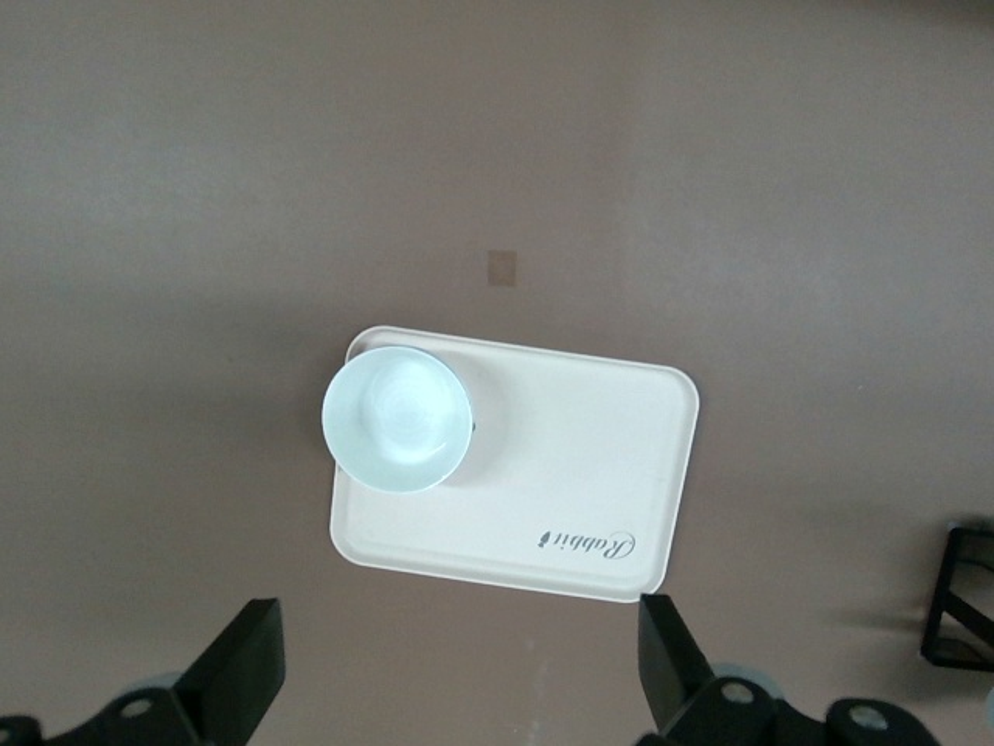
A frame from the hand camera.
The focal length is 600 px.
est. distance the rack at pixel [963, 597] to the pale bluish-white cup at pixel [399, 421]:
54.0 cm.
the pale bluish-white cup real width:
11.8 cm.
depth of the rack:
55.0 cm.
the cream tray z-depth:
53.5 cm.
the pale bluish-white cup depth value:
52.0 cm.
